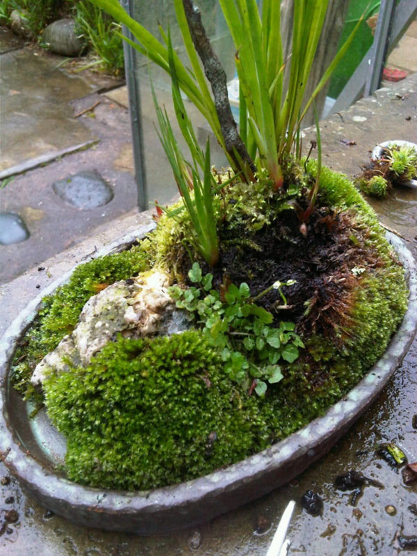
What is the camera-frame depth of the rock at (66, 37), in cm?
160.7
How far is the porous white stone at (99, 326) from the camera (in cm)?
31.6
